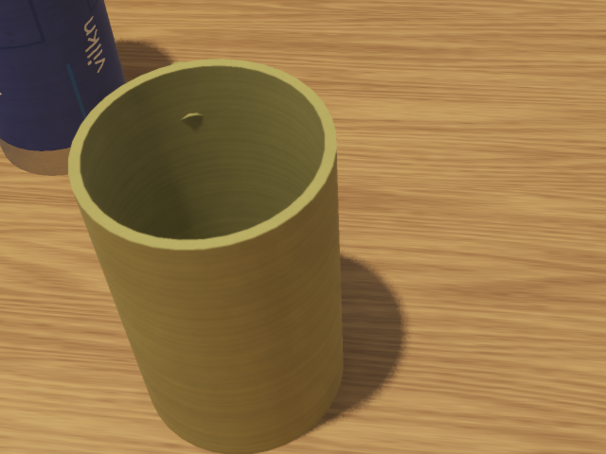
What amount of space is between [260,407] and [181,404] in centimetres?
2.5

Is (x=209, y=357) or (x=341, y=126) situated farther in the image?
(x=341, y=126)

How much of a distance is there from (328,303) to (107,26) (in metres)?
0.166

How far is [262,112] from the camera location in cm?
25.7

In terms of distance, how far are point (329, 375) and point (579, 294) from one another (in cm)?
10.4

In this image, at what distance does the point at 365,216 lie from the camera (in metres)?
0.351

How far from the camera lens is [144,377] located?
281 mm

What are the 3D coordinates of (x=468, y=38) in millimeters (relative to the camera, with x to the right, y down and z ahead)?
(79, -91, 420)

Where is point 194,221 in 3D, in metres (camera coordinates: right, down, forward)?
(-0.037, -0.002, 0.295)

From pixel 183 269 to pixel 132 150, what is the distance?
6.0 centimetres

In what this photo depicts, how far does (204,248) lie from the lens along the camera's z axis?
0.205m

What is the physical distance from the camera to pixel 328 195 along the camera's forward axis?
0.730ft

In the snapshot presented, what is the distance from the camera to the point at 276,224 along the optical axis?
208 millimetres

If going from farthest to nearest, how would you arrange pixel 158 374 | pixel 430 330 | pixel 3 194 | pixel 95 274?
pixel 3 194, pixel 95 274, pixel 430 330, pixel 158 374

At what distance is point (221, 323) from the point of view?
0.228 m

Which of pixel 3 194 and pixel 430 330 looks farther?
pixel 3 194

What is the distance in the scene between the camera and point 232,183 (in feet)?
0.934

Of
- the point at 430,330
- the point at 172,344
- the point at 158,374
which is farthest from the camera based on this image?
the point at 430,330

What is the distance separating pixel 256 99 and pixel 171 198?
0.158 feet

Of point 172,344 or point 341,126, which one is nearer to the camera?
point 172,344

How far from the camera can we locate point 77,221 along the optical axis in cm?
35.7

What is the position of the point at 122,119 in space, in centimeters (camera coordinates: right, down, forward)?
(-5.1, -3.0, 24.7)

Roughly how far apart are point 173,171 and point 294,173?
0.125 ft
